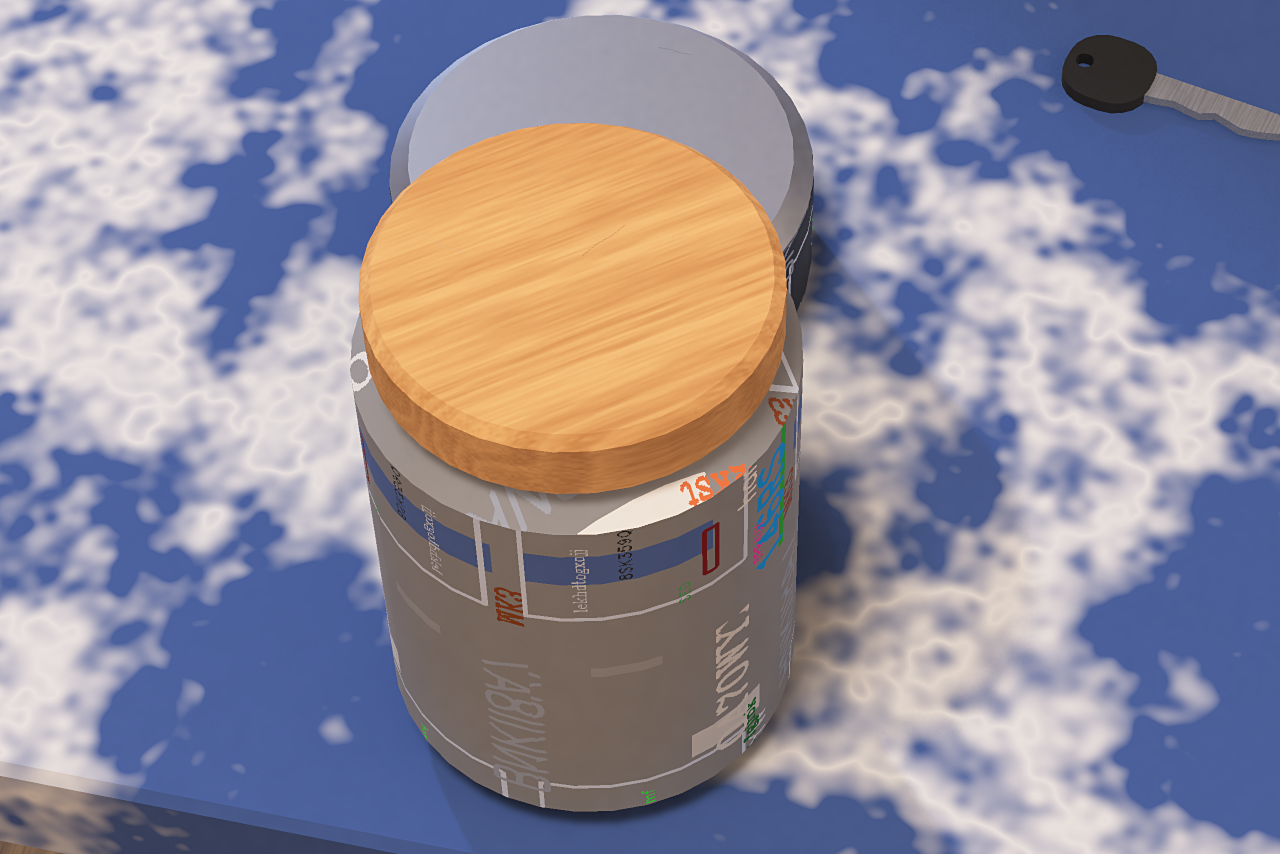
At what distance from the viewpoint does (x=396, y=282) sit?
1.671 ft

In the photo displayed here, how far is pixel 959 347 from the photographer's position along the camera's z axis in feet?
2.11

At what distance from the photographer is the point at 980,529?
24.22 inches

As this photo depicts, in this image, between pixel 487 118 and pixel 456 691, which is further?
pixel 487 118

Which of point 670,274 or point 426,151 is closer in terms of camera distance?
point 670,274

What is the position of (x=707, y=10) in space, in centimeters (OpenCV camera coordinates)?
(1.5, -9.3, 70.2)

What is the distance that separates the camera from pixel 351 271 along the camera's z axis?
25.92 inches

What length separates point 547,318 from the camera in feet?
1.65

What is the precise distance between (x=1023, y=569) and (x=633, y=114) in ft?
0.40

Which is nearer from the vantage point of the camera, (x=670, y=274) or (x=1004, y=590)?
(x=670, y=274)

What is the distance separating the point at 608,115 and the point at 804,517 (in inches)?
3.58

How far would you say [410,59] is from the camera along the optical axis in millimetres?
695

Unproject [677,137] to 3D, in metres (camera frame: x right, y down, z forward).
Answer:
(0.007, -0.058, 0.632)

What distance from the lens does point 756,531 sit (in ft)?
1.73

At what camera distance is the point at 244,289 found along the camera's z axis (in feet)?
2.15

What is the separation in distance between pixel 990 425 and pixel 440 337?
0.539 feet

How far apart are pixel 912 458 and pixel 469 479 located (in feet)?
0.48
